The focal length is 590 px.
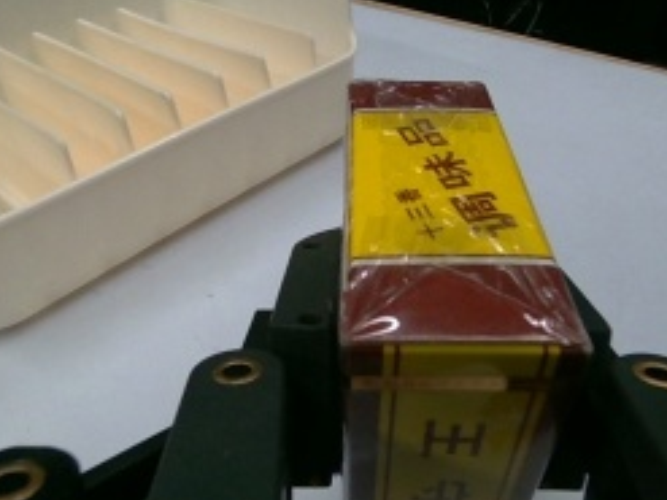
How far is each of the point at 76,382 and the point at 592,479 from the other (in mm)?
187

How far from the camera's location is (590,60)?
401mm

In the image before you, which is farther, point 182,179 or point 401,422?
point 182,179

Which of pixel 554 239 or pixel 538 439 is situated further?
pixel 554 239

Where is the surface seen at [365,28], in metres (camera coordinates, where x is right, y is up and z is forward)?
(0.026, 0.176, 0.468)

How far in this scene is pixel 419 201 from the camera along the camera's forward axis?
84mm

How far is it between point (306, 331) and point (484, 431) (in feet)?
0.086

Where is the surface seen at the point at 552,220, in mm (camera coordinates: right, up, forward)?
(101, 14, 265)

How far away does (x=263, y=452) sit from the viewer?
59 millimetres

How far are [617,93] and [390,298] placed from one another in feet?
1.154

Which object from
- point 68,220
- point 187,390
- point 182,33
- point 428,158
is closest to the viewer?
point 187,390

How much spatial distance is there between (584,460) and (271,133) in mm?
224

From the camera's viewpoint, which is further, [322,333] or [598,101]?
[598,101]

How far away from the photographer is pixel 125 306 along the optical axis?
0.786ft

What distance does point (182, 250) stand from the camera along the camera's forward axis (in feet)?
0.870

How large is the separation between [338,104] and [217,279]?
0.376ft

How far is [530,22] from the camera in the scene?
1.778m

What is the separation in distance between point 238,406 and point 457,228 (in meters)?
0.037

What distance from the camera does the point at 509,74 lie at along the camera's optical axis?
0.388m

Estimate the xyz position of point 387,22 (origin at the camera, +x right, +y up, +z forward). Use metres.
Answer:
(0.044, 0.183, 0.474)

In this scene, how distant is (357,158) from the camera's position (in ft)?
0.307

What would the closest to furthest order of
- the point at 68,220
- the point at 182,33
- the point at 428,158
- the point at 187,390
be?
the point at 187,390 < the point at 428,158 < the point at 68,220 < the point at 182,33

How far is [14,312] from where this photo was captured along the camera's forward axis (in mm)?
225
